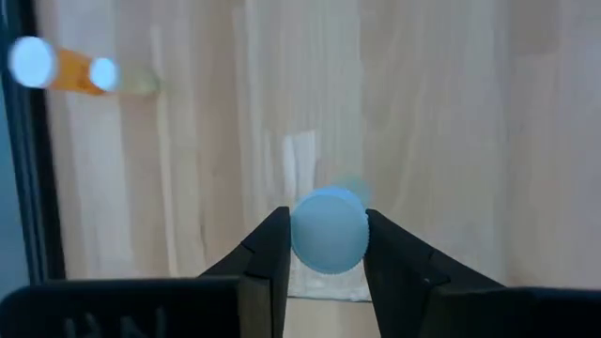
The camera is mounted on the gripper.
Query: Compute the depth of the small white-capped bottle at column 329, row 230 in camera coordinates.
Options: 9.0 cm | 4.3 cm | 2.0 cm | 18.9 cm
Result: 9.0 cm
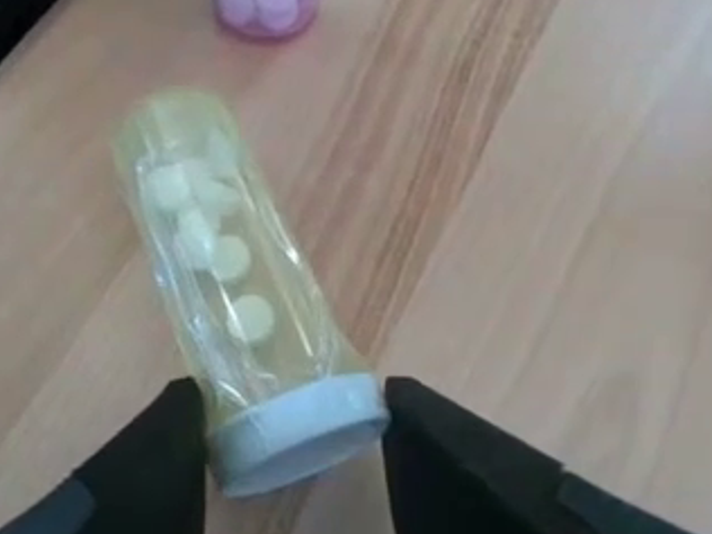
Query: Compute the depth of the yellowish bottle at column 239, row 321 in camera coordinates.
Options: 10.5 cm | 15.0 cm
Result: 10.5 cm
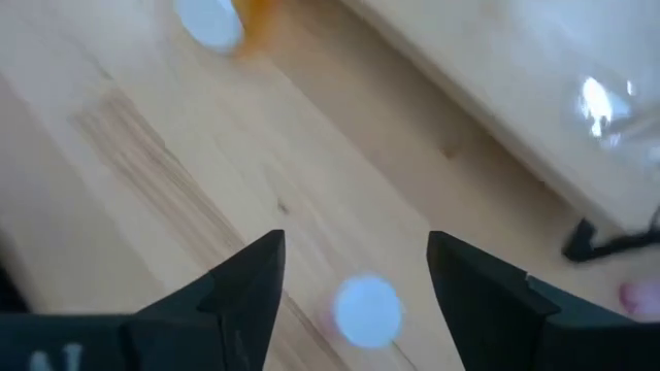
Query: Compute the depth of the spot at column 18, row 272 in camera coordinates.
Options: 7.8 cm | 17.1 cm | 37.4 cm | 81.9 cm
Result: 17.1 cm
